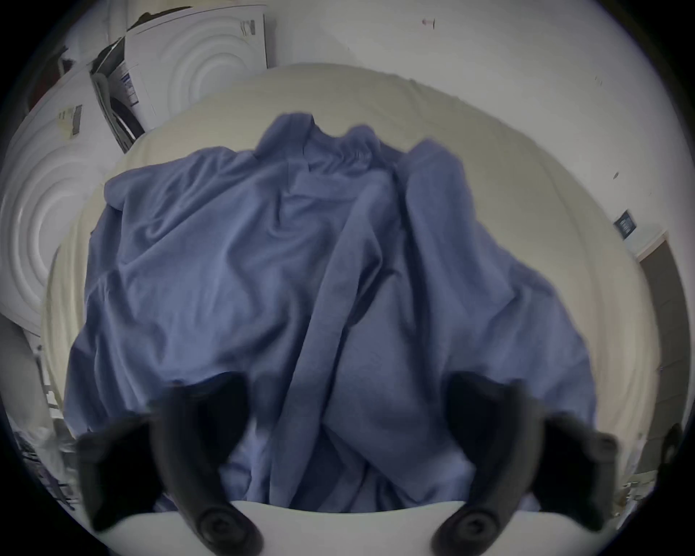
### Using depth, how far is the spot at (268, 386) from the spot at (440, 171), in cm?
approximately 19.6 cm

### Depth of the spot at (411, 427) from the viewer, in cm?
approximately 10.6 cm

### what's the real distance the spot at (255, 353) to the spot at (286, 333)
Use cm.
approximately 2.7 cm

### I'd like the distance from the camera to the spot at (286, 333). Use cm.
approximately 12.7 cm

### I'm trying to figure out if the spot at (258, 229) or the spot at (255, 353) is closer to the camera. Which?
the spot at (255, 353)

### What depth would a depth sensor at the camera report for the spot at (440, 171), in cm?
approximately 13.4 cm

